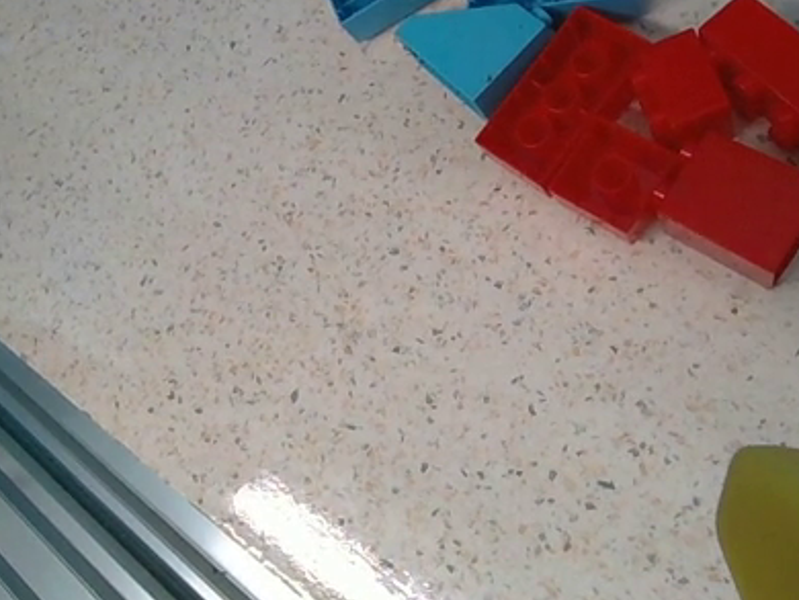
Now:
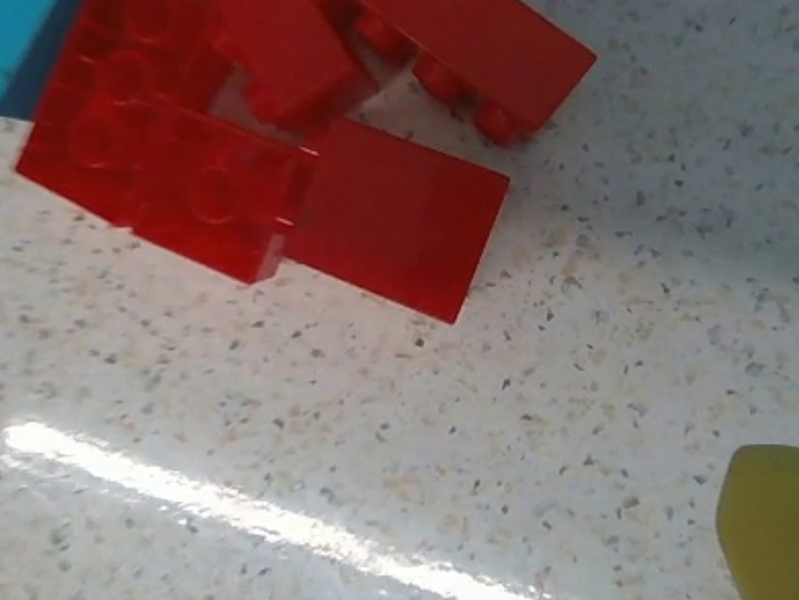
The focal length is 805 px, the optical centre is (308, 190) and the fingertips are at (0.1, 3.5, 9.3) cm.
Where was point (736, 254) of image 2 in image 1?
out of view
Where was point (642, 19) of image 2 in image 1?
out of view
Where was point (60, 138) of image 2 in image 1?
[509, 126]
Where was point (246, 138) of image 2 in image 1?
[641, 141]
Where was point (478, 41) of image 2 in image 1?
out of view
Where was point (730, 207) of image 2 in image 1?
out of view
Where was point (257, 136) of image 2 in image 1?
[648, 141]
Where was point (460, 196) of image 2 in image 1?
[793, 195]
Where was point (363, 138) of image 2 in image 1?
[727, 149]
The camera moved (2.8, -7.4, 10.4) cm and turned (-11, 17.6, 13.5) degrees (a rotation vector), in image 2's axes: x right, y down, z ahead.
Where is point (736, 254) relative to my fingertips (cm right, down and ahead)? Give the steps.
Same point in image 1: out of view, so can't triangulate
Estimated depth ≈ 17.7 cm
Right of the camera = (x - centre x) · depth / focal length = (736 - 308) · 17.7 / 805 = 9.4 cm
Down from the camera = (y - centre y) · depth / focal length = (254 - 190) · 17.7 / 805 = 1.4 cm
From the fingertips = (right, down, depth) - fingertips = (9.4, 1.4, 17.7) - (0.1, 3.5, 9.3) = (9.3, -2.1, 8.4) cm
Between the fingers? no
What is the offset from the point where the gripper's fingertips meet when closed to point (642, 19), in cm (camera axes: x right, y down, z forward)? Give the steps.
Same point in image 1: out of view, so can't triangulate
Estimated depth ≈ 18.2 cm
Right of the camera = (x - centre x) · depth / focal length = (642 - 308) · 18.2 / 805 = 7.6 cm
Down from the camera = (y - centre y) · depth / focal length = (19 - 190) · 18.2 / 805 = -3.9 cm
From the fingertips = (right, down, depth) - fingertips = (7.6, -3.9, 18.2) - (0.1, 3.5, 9.3) = (7.5, -7.4, 8.9) cm
Between the fingers? no
